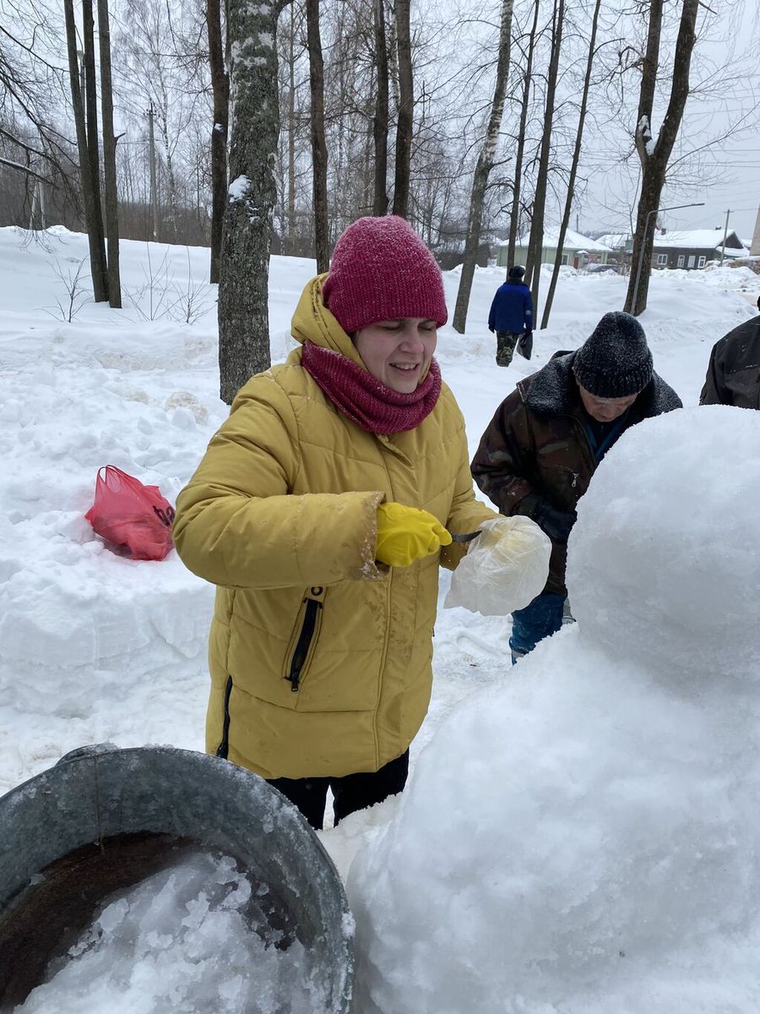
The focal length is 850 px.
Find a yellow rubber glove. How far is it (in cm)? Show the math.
Position in the image: (407, 534)
Edge pixels: (377, 534), (450, 536)
Size in the image = sqrt((450 - 377)^2 + (536 - 534)^2) = 73 px
Real size ≈ 11.5 cm
Distance from the camera = focal length * real size / size in the image = 850 * 11.5 / 73 = 133.9 cm
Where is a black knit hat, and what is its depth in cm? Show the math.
Position in the image: (614, 358)
Edge pixels: (599, 396), (629, 313)
Size in the image = sqrt((629 - 599)^2 + (396 - 313)^2) = 88 px
Real size ≈ 22.0 cm
Distance from the camera = focal length * real size / size in the image = 850 * 22.0 / 88 = 212.5 cm
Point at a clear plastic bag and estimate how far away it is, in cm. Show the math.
Position in the image: (502, 568)
Edge pixels: (450, 607), (540, 528)
Size in the image = sqrt((540 - 450)^2 + (607 - 528)^2) = 120 px
Real size ≈ 21.4 cm
Distance from the camera = focal length * real size / size in the image = 850 * 21.4 / 120 = 151.6 cm
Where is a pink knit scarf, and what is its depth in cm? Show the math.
Position in the image: (370, 391)
Edge pixels: (301, 364), (429, 414)
Size in the image = sqrt((429 - 301)^2 + (414 - 364)^2) = 137 px
Real size ≈ 23.7 cm
Distance from the camera = focal length * real size / size in the image = 850 * 23.7 / 137 = 147.0 cm
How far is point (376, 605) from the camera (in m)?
1.492
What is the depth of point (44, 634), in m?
2.549
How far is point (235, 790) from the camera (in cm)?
111.5
